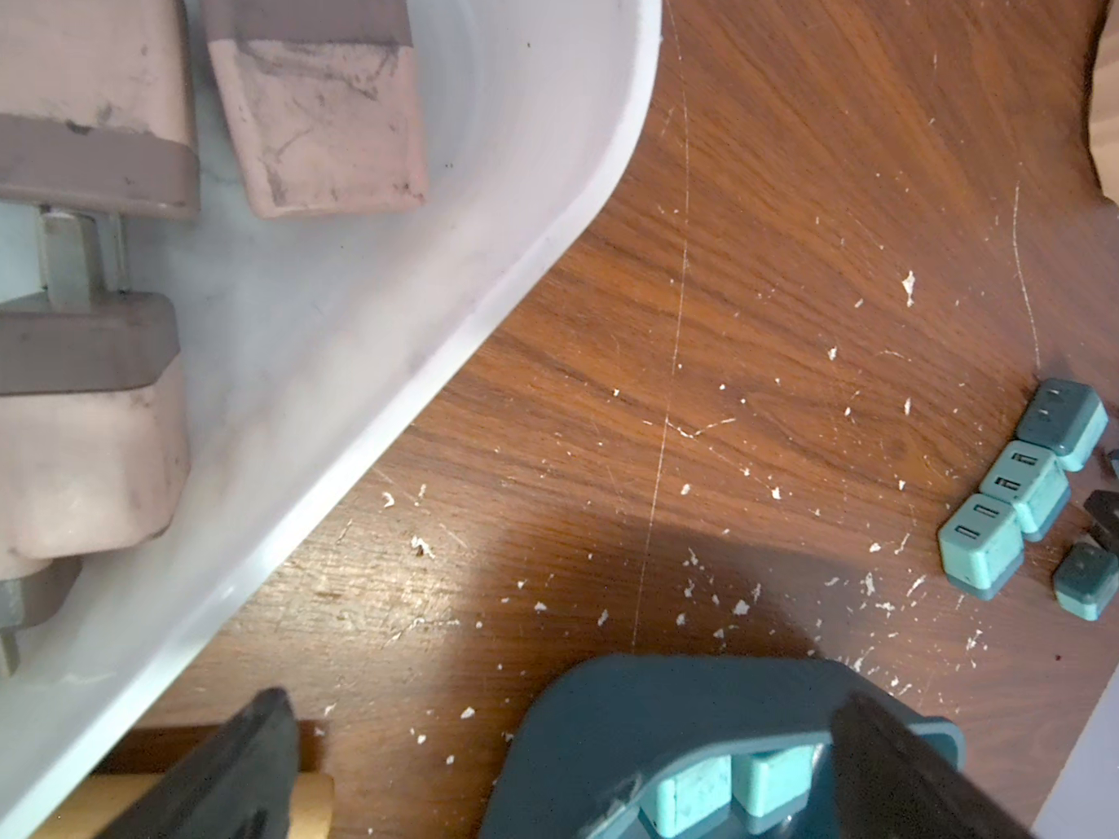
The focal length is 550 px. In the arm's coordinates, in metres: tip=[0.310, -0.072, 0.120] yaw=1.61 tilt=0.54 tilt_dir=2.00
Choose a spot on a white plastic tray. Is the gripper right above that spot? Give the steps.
White plastic tray: pixel (331, 314)
Going straight down, the gripper lands at: (410, 466)
Gap right in the image ≈ -0.020 m
Gap up in the image ≈ 0.049 m
Image right, in the arm's axes = (cos(yaw), sin(yaw)) = (cos(1.61), sin(1.61)) = (-0.039, 0.999)
Image up, in the arm's axes = (-sin(yaw), cos(yaw)) = (-0.999, -0.039)
Move = gap right · image right + gap up · image up = -0.020 · (-0.039, 0.999) + 0.049 · (-0.999, -0.039) = (-0.048, -0.022) m
Goal = tip + move = (0.310, -0.072) + (-0.048, -0.022) = (0.262, -0.094) m
Length of the move = √((-0.048)² + (-0.022)²) = 0.053 m
Lined up (within 0.02 m)? 0.053 ≥ 0.02, so no
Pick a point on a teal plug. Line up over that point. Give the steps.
Teal plug: pixel (977, 538)
Going straight down, the gripper lands at: (410, 466)
Gap right in the image ≈ 0.313 m
Gap up in the image ≈ -0.098 m
Image right, in the arm's axes = (cos(yaw), sin(yaw)) = (cos(1.61), sin(1.61)) = (-0.039, 0.999)
Image up, in the arm's axes = (-sin(yaw), cos(yaw)) = (-0.999, -0.039)
Move = gap right · image right + gap up · image up = 0.313 · (-0.039, 0.999) + (-0.098) · (-0.999, -0.039) = (0.086, 0.317) m
Goal = tip + move = (0.310, -0.072) + (0.086, 0.317) = (0.396, 0.245) m
Length of the move = √(0.086² + 0.317²) = 0.328 m
Lined up to begin with (within 0.02 m)? 0.328 ≥ 0.02, so no
